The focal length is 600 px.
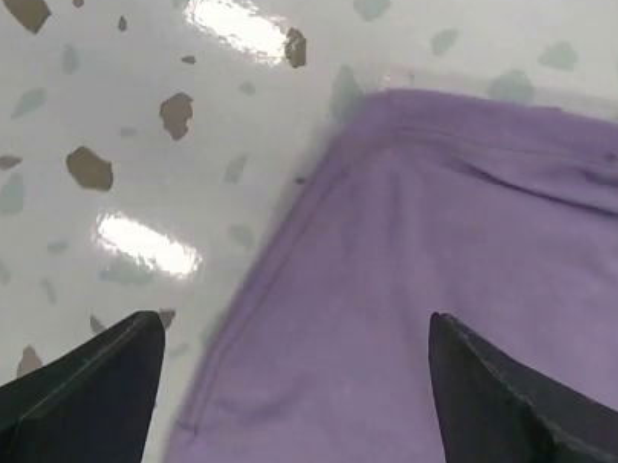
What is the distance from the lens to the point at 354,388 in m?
0.245

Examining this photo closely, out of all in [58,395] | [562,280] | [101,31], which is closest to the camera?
[58,395]

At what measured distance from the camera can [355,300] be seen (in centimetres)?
23.8

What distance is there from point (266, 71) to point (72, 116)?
7.4 centimetres

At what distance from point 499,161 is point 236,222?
104 millimetres

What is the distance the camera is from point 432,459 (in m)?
0.252

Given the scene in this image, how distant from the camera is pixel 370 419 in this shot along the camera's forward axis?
0.815 ft

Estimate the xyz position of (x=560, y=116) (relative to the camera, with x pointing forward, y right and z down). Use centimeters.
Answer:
(22.2, 9.6, -4.4)

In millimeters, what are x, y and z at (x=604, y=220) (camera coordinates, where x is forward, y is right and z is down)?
(232, 118, -4)

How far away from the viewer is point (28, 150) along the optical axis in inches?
8.81

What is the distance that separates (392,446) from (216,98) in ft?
0.523

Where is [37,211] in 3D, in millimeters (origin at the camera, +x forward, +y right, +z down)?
(229, -103, -8)

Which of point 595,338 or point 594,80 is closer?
point 594,80

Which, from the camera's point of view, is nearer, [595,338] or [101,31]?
[101,31]

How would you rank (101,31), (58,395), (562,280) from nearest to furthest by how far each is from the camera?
(58,395), (101,31), (562,280)

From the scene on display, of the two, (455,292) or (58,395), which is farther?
(455,292)

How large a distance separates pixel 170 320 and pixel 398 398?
0.323 ft

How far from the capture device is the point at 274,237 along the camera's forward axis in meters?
0.232

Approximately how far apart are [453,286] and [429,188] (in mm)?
41

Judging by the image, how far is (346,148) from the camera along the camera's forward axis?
225 millimetres

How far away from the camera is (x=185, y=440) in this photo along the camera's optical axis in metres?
0.249

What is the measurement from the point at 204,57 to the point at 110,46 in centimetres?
3.4

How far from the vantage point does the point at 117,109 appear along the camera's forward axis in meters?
0.221
